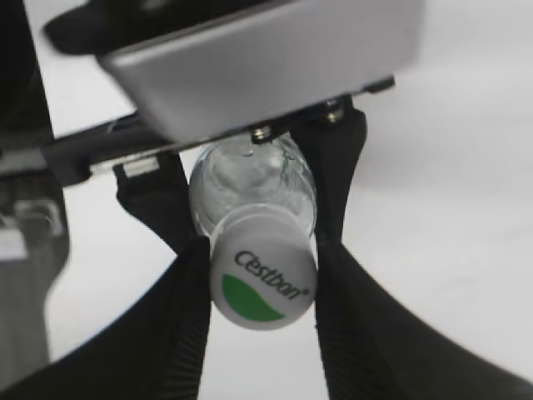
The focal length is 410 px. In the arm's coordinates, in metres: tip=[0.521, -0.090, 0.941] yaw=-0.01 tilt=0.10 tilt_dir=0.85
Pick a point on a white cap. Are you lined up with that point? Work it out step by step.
White cap: at (264, 279)
Going straight down, the gripper lands at: (264, 270)
Gap right in the picture ≈ 0.000 m
Gap up in the picture ≈ 0.002 m
Picture right, in the arm's axes = (cos(yaw), sin(yaw)) = (cos(-0.01), sin(-0.01)) = (1.000, -0.010)
Picture up, in the arm's axes = (-sin(yaw), cos(yaw)) = (0.010, 1.000)
Move = gap right × picture right + gap up × picture up = 0.000 × (1.000, -0.010) + 0.002 × (0.010, 1.000) = (0.000, 0.002) m
Goal = tip + move = (0.521, -0.090) + (0.000, 0.002) = (0.521, -0.088) m
Distance to move = √(0.000² + 0.002²) = 0.002 m
Lined up (within 0.02 m)? 0.002 < 0.02, so yes
